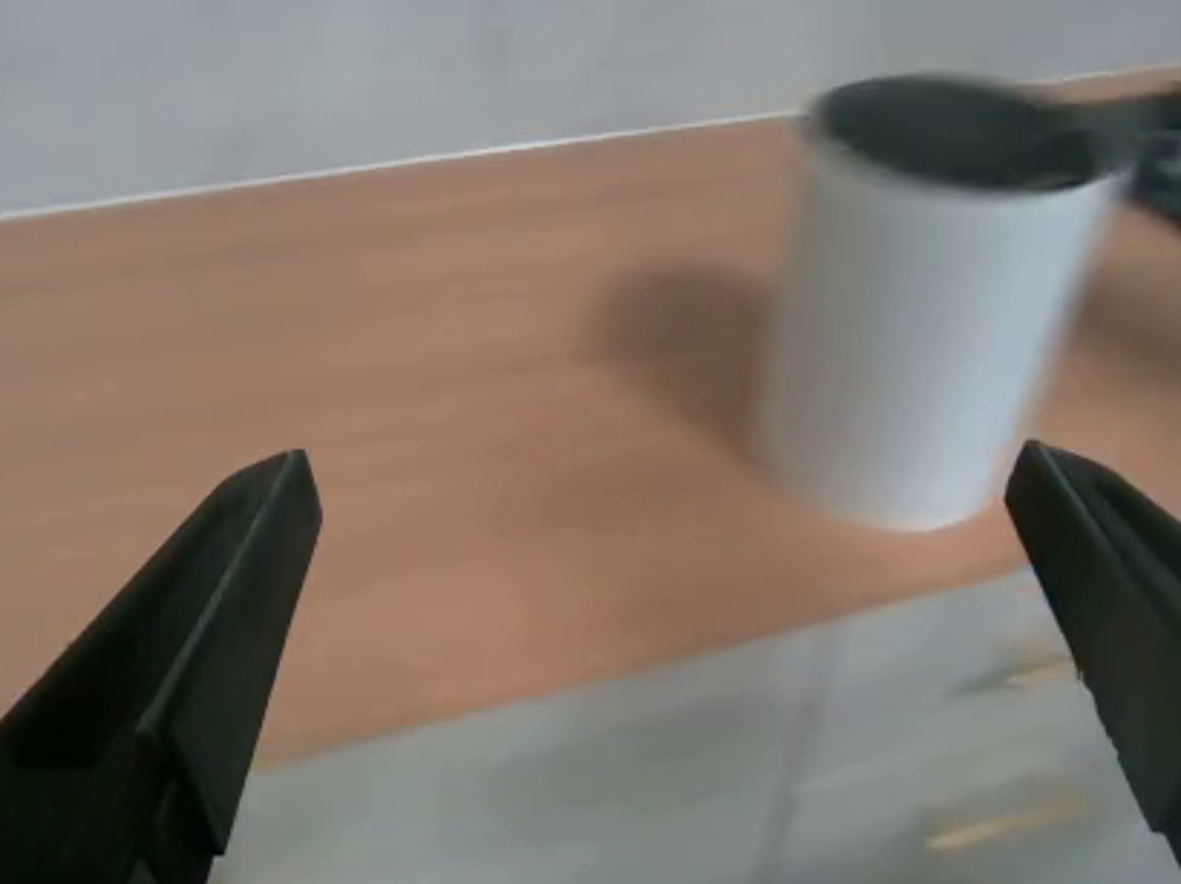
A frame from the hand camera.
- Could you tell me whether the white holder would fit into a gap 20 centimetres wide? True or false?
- True.
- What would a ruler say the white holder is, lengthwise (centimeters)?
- I'd guess 22.5 centimetres.
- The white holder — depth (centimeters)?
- Estimated at 41.2 centimetres.
